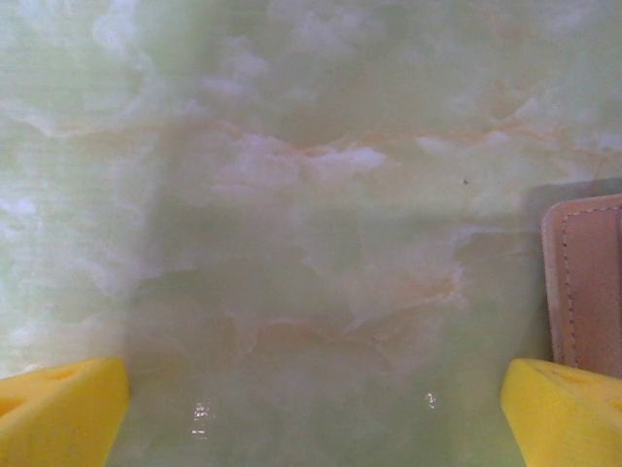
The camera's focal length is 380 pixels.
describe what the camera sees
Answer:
A pale green marbled surface with white and orange-brown veining, two yellow gripper fingers at the bottom corners, and a stitched brown item partly in view at the right edge.
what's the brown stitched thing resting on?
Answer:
It's lying on the green marbled surface.
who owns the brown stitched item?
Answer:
Can't tell who owns it from the photo.
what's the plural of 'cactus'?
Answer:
It's 'cacti', though 'cactuses' is also accepted.
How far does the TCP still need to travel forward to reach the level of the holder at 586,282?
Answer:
0.6 cm.
